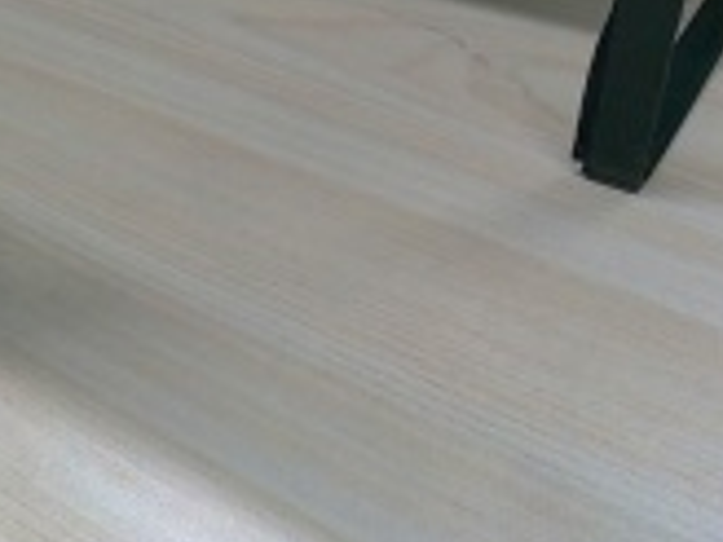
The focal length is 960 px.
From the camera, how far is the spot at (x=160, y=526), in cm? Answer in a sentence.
The camera is 20.2 centimeters from the spot at (x=160, y=526).
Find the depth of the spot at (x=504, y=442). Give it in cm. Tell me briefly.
Around 21.9 centimeters.
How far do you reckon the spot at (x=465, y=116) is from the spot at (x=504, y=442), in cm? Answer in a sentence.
They're about 12.8 centimeters apart.
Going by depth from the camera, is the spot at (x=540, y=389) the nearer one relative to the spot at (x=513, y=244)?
yes
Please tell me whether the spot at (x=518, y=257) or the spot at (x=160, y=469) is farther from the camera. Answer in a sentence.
The spot at (x=518, y=257) is more distant.
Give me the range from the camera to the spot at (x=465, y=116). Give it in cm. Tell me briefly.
Somewhere near 31.2 centimeters.
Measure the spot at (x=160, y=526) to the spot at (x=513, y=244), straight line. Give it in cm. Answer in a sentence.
I'd say 12.2 centimeters.
